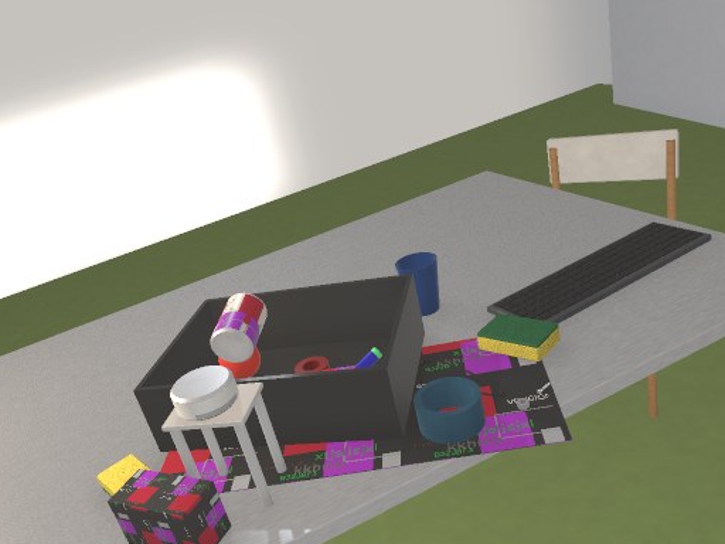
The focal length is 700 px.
| farther from lens, the point at (395, 343) or the cup @ (422, 279) | the cup @ (422, 279) |
| distance camera to the can @ (238, 327) | 1.1 m |
| d(the can @ (238, 327), the point at (589, 530)) | 1.3 m |
| nearer the camera, the point at (589, 530) or the keyboard @ (601, 274) | the keyboard @ (601, 274) |
| the point at (571, 298) depth (from camera) | 1.2 m |
